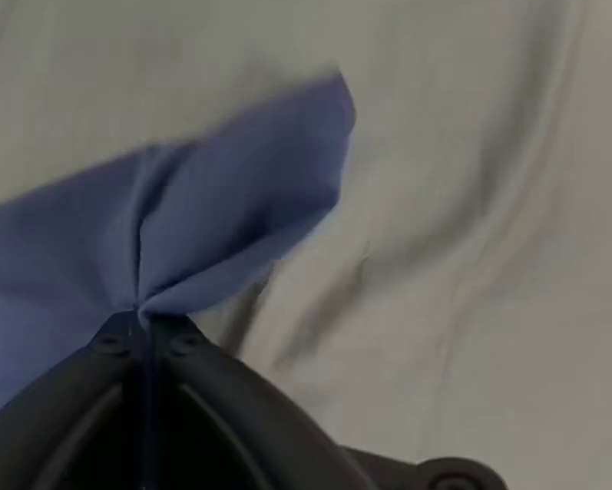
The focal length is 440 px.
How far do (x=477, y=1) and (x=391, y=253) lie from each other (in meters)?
0.130

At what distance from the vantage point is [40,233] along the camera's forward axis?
134 millimetres

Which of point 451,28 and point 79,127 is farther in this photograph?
point 451,28

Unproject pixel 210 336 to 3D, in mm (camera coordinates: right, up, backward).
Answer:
(-31, -32, -147)

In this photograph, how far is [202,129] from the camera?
6.07 inches

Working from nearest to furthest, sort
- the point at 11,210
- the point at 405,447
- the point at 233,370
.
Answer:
the point at 233,370 < the point at 11,210 < the point at 405,447

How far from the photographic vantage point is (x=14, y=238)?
0.430ft

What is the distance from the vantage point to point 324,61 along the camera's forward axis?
0.547 ft

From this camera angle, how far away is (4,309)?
12.9cm

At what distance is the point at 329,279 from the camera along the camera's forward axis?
0.516 feet

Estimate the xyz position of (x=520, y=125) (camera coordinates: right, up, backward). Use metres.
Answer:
(0.098, 0.045, -0.181)

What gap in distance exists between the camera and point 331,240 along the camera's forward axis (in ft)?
0.521

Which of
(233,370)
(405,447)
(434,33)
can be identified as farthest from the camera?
(434,33)

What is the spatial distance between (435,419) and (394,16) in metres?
0.163

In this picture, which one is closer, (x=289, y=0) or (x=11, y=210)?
(x=11, y=210)

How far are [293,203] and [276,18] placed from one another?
8.0 cm

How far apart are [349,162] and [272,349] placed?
0.072m

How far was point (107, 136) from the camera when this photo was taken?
0.147 m

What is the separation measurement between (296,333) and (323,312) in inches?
0.46

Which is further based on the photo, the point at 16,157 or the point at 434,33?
the point at 434,33

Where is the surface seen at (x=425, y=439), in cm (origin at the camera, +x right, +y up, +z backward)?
(4.9, -7.3, -15.8)

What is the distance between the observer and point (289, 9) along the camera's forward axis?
0.167 m

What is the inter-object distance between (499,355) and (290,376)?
3.28 inches
